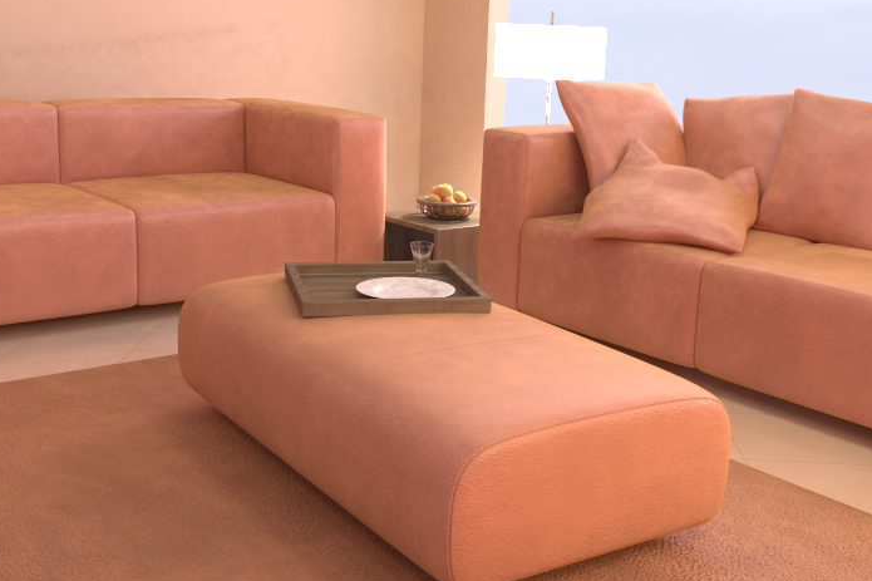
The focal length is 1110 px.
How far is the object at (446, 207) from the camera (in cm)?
431.5
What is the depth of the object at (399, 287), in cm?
268.7
